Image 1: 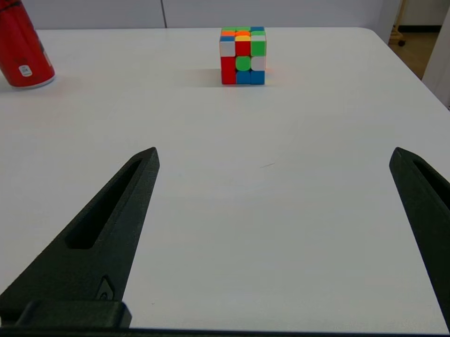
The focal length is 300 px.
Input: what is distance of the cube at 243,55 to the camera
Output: Roughly 40.7 cm
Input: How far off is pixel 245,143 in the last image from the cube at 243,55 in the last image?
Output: Roughly 14.3 cm
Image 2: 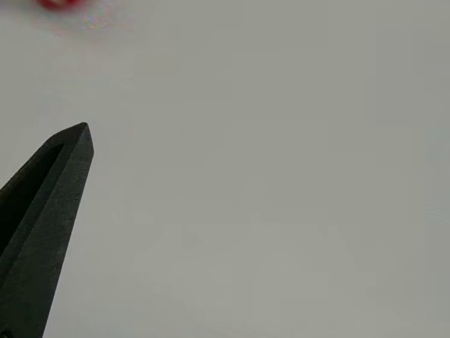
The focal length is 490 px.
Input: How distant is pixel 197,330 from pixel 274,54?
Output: Roughly 21.5 cm
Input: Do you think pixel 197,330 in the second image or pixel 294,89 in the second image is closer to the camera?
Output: Pixel 197,330 in the second image
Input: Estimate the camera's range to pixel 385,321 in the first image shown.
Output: Roughly 18.8 cm
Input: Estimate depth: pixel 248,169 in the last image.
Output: Roughly 35.3 cm
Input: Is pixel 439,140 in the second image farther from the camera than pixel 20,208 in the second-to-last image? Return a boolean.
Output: True
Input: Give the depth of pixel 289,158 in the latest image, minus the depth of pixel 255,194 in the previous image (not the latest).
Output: 7.7 cm
